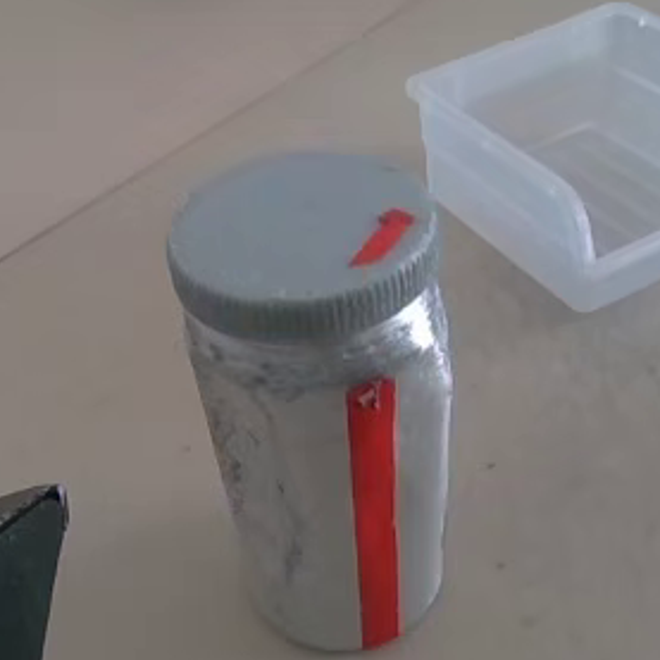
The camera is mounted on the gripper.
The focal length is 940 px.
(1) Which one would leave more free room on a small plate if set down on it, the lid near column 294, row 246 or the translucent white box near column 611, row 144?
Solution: The lid.
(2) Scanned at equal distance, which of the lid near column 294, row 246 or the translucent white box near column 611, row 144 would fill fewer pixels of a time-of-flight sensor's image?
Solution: The lid.
